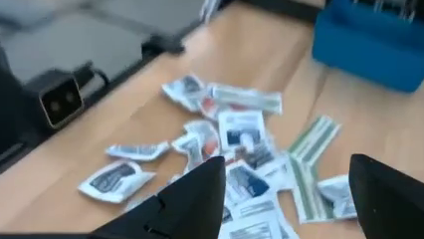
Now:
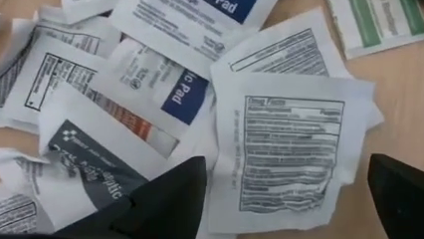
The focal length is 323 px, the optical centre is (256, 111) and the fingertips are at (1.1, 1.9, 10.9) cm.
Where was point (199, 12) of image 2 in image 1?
[241, 191]
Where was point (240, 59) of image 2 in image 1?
[245, 207]
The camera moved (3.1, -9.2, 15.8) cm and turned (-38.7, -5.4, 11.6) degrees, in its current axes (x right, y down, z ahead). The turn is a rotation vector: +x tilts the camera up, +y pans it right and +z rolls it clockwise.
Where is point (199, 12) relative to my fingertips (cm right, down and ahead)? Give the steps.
Match in image 1: (241, 191)
Lens distortion: small
Without the rotation = (241, 191) rotated by (38.7, 5.4, -11.6) degrees = (266, -39)
Shift in x = 266 - 199 = 67 px
Pixels from centre = 266 - 256 = 10 px
Depth = (focal length · move right - pixels from centre · move ahead) / shift = (323 · 3.1 - 10 · 15.8) / 67 = (1001.3 - 158) / 67 = 843.3 / 67 = 12.6 cm
Right of the camera = (x - centre x) · depth / focal length = (199 - 256) · 12.6 / 323 = -2.2 cm
Down from the camera = (y - centre y) · depth / focal length = (12 - 111) · 12.6 / 323 = -3.9 cm
Offset = (right, down, depth) - fingertips = (-2.2, -3.9, 12.6) - (1.1, 1.9, 10.9) = (-3.3, -5.8, 1.7) cm
Between the fingers? no
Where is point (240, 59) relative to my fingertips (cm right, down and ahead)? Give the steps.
Match in image 1: (245, 207)
Lens distortion: small
Without the rotation = (245, 207) rotated by (38.7, 5.4, -11.6) degrees = (273, -22)
Shift in y = -22 - 59 = -81 px
Pixels from centre = -22 - 111 = -133 px
Depth = (focal length · move down - pixels from centre · move ahead) / shift = (323 · (-9.2) - (-133) · 15.8) / (-81) = (-2971.6 - (-2101.4)) / (-81) = -870.2 / (-81) = 10.7 cm
Right of the camera = (x - centre x) · depth / focal length = (240 - 256) · 10.7 / 323 = -0.5 cm
Down from the camera = (y - centre y) · depth / focal length = (59 - 111) · 10.7 / 323 = -1.7 cm
Offset = (right, down, depth) - fingertips = (-0.5, -1.7, 10.7) - (1.1, 1.9, 10.9) = (-1.6, -3.6, -0.2) cm
Between the fingers? no
